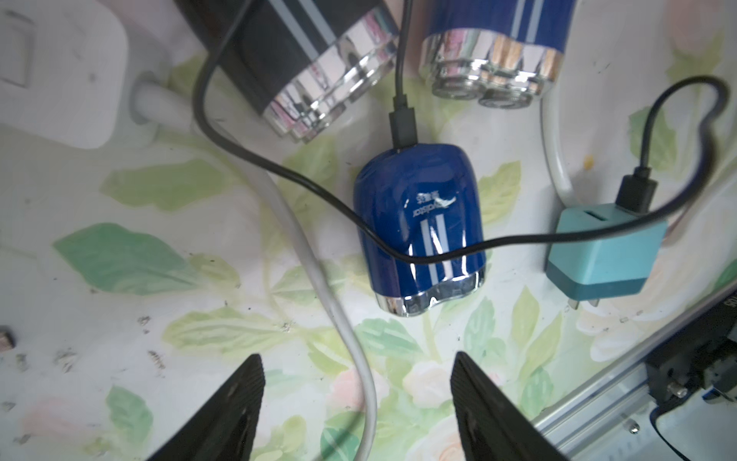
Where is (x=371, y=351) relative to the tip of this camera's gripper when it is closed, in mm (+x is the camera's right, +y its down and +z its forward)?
(7, 21, 60)

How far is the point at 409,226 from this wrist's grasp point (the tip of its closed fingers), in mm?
55

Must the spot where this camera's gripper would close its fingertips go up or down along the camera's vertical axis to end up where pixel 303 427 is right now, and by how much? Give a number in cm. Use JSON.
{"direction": "down", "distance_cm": 6.7}

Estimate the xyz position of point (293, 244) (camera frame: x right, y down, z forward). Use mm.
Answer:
(-33, 10, 127)

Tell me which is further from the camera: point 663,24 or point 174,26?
point 663,24

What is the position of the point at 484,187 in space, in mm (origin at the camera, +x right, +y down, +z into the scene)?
(67, -18, 141)

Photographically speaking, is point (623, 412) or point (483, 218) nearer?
point (483, 218)

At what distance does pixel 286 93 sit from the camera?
0.084m

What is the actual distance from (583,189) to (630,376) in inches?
7.20

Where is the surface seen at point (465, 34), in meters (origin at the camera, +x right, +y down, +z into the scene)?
(0.037, -0.061, 0.090)

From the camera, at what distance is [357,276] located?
0.139 metres

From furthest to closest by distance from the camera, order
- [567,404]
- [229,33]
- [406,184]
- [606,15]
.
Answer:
[567,404] → [606,15] → [406,184] → [229,33]

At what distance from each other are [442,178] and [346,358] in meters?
0.111

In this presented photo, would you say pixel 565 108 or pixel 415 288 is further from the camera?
pixel 565 108

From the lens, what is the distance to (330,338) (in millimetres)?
146

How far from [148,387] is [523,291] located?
220mm

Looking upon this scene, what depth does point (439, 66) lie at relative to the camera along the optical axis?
97mm

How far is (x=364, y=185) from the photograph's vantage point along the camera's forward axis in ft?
0.372

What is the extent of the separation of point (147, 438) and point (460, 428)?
0.163m

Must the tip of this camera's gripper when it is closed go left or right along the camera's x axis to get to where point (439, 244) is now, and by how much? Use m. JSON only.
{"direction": "right", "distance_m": 0.033}

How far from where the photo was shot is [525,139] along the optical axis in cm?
13.8

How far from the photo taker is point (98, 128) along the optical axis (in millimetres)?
80

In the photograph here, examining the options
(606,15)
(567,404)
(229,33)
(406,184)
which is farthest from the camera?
(567,404)

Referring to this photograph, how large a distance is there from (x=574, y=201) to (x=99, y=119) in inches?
8.69

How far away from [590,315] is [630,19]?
0.172 meters

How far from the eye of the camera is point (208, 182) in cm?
11.2

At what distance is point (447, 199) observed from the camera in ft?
0.346
